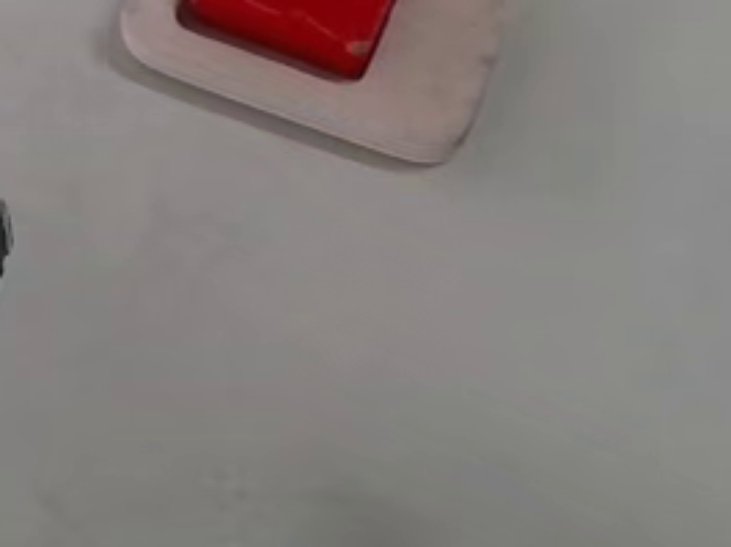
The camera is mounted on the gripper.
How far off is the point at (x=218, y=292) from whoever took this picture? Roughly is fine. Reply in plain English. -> From the viewpoint of this photo, the point at (x=218, y=292) is 16 cm away.
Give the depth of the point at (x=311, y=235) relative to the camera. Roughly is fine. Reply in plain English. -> The z-distance from the camera to the point at (x=311, y=235) is 17 cm.
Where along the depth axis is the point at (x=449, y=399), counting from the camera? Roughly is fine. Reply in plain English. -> In this image, the depth of the point at (x=449, y=399) is roughly 16 cm.
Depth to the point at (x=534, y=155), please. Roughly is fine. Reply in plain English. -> The photo places the point at (x=534, y=155) at a depth of 17 cm.
